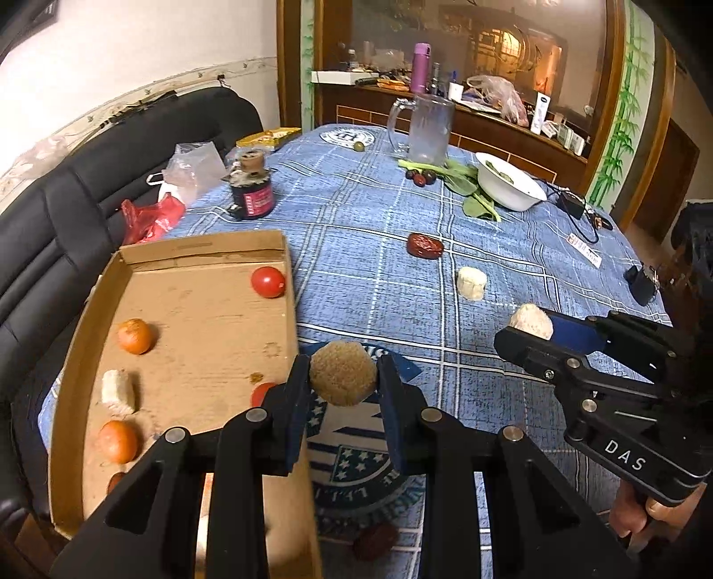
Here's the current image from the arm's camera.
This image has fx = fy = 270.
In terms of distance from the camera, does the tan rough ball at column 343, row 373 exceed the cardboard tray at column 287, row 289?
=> no
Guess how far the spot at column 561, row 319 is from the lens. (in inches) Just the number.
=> 4.8
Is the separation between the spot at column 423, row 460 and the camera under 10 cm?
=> yes
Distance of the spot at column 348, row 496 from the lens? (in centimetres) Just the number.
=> 14.8
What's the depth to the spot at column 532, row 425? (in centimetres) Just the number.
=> 17.5
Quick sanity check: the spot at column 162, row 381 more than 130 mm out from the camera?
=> yes
